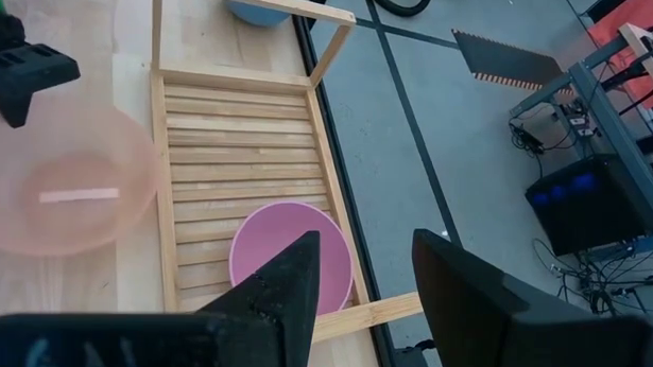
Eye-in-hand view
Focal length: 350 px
camera range to point (449, 100) (m) = 2.2
point (417, 46) vs point (402, 217) depth delta (m) = 0.7
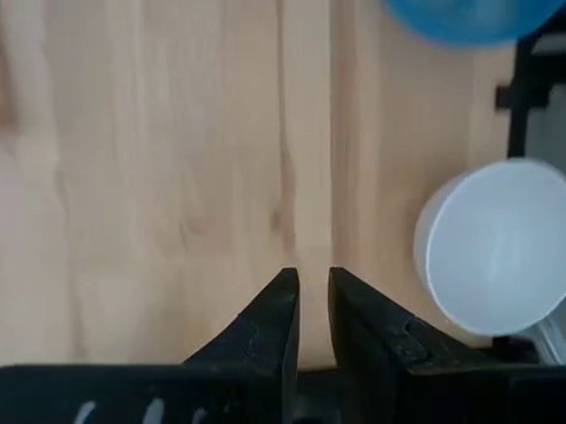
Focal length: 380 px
camera range to point (5, 136) (m) = 0.3
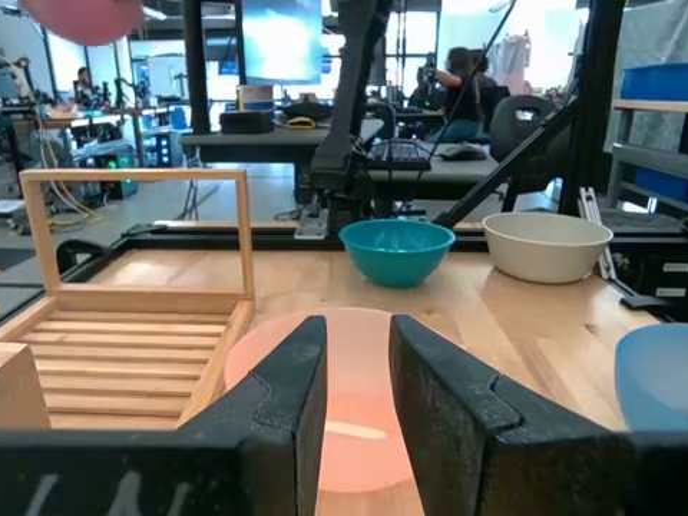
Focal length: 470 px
camera range to point (652, 135) (m) = 3.3
